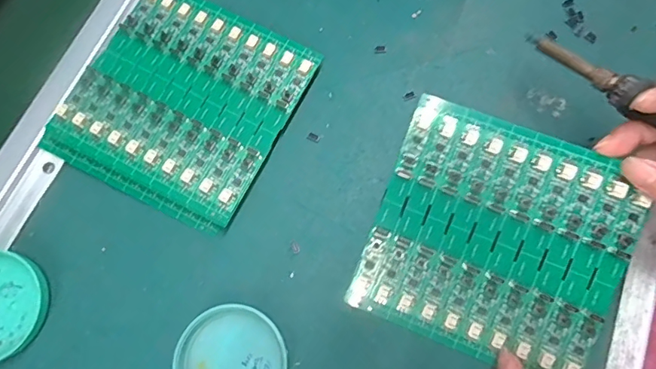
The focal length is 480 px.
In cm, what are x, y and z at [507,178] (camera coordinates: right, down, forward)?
(10.5, -0.4, 28.4)

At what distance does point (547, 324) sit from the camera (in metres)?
0.283

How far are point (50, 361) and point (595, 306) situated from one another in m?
0.324

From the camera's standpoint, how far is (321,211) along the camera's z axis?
0.317 metres

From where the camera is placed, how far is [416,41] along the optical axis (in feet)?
1.157

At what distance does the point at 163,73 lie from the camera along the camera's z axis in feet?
1.080

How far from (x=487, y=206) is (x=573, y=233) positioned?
0.163 ft

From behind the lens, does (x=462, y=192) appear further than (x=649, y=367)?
No

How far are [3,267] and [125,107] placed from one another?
0.415 feet

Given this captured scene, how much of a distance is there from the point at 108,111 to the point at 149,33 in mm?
64

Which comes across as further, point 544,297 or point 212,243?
point 212,243

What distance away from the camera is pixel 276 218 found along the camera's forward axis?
1.040 ft

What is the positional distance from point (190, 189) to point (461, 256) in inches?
6.84

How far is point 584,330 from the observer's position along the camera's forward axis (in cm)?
27.9

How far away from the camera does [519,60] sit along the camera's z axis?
0.348 metres

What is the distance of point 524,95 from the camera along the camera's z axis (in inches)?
13.44

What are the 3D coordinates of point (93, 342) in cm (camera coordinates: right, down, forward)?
(-14.5, 9.7, 29.7)

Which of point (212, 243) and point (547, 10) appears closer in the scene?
point (212, 243)

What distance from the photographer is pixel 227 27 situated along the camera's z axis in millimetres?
340

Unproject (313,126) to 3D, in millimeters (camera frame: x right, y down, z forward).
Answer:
(-10, -40, 334)

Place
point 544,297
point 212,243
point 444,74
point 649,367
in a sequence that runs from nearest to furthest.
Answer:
point 544,297 < point 212,243 < point 444,74 < point 649,367

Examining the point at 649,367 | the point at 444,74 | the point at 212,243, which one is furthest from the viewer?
the point at 649,367

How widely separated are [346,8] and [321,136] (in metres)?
0.108
